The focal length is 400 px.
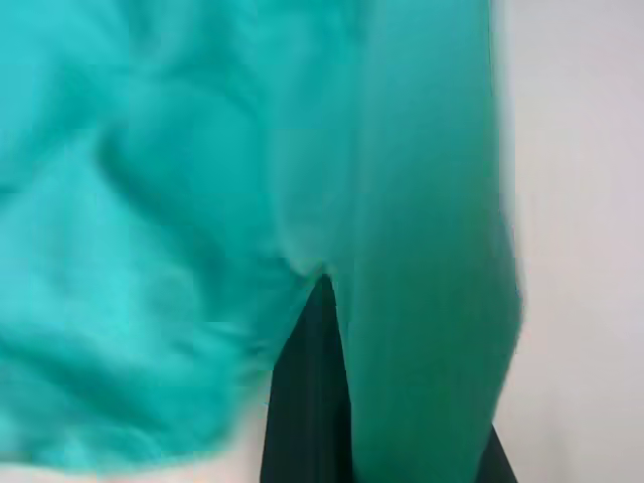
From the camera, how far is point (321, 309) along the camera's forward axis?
2.81 inches

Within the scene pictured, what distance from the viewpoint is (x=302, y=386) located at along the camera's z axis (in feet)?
0.203

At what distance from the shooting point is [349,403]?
0.063 metres

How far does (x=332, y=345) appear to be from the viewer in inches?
2.62
